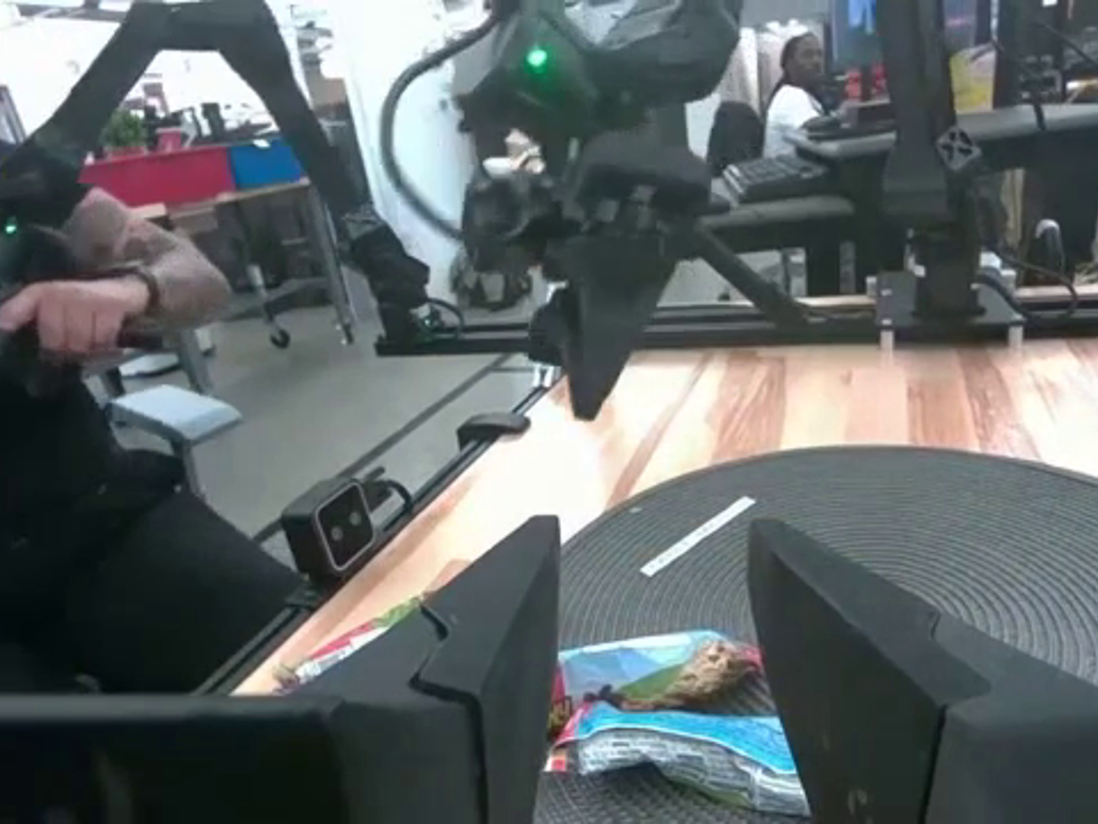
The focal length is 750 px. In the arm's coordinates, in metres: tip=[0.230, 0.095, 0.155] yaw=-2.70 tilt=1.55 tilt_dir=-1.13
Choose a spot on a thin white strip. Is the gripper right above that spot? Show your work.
Thin white strip: pixel (696, 534)
Going straight down, the gripper lands: below the picture
Offset right in the picture ~ 0.037 m
Offset up in the picture ~ 0.289 m
Picture right, in the arm's axes = (cos(yaw), sin(yaw)) = (cos(-2.70), sin(-2.70)) = (-0.904, -0.427)
Picture up, in the arm's axes = (-sin(yaw), cos(yaw)) = (0.427, -0.904)
Move = offset right * picture right + offset up * picture up = 0.037 * (-0.904, -0.427) + 0.289 * (0.427, -0.904) = (0.090, -0.277) m
Goal = tip + move = (0.230, 0.095) + (0.090, -0.277) = (0.320, -0.182) m
Length of the move = sqrt(0.090**2 + (-0.277)**2) = 0.291 m
Lined up (within 0.02 m)? 0.291 >= 0.02, so no
